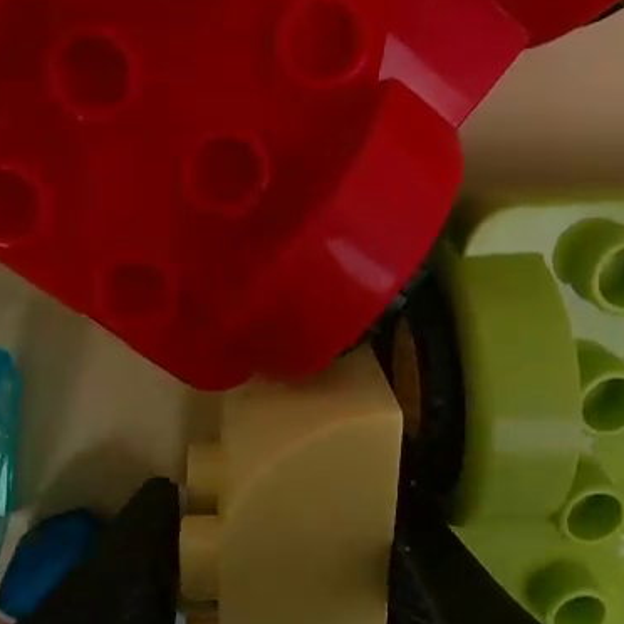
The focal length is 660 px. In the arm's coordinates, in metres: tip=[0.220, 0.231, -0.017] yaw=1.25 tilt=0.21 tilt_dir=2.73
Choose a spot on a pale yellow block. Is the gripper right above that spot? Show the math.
Pale yellow block: pixel (309, 517)
Where the gripper would land: (267, 507)
Offset right in the image ≈ 0.004 m
Offset up in the image ≈ 0.013 m
Image right, in the arm's axes = (cos(yaw), sin(yaw)) = (cos(1.25), sin(1.25)) = (0.315, 0.949)
Image up, in the arm's axes = (-sin(yaw), cos(yaw)) = (-0.949, 0.315)
Move = offset right · image right + offset up · image up = 0.004 · (0.315, 0.949) + 0.013 · (-0.949, 0.315) = (-0.011, 0.008) m
Goal = tip + move = (0.220, 0.231) + (-0.011, 0.008) = (0.209, 0.239) m
Distance to move = √((-0.011)² + 0.008²) = 0.014 m
Lined up (within 0.02 m)? 0.014 < 0.02, so yes
